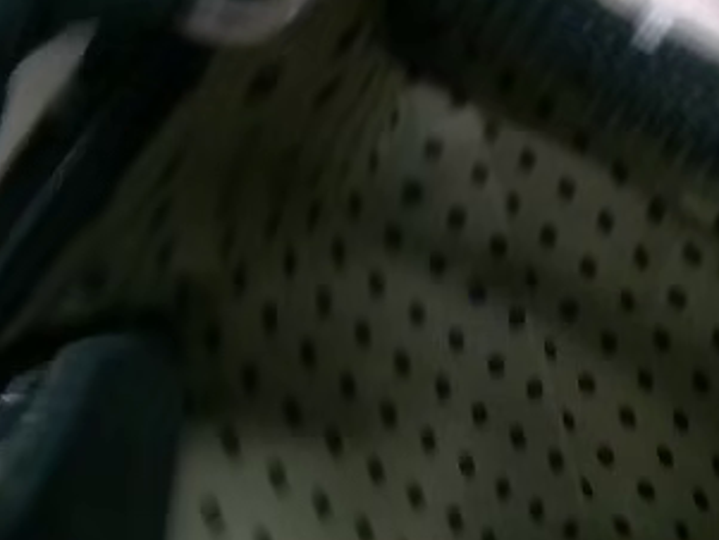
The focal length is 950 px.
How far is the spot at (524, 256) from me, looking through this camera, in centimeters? Maybe 11.6 cm.
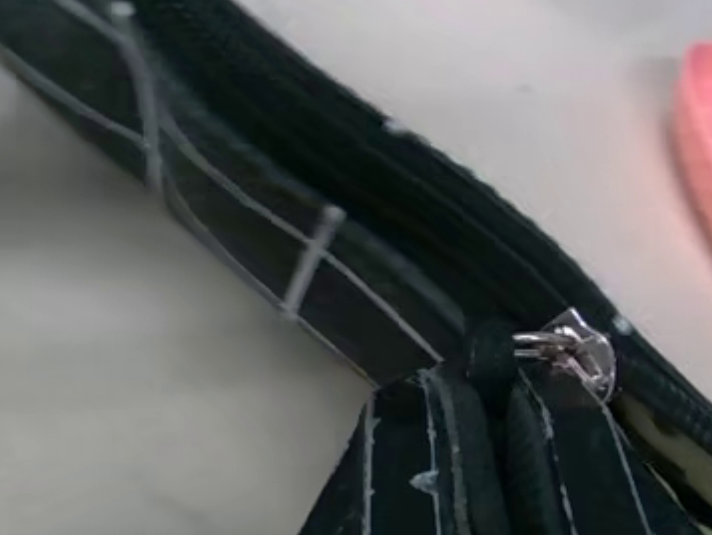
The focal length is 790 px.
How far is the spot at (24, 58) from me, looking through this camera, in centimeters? Maybe 12.6 cm.
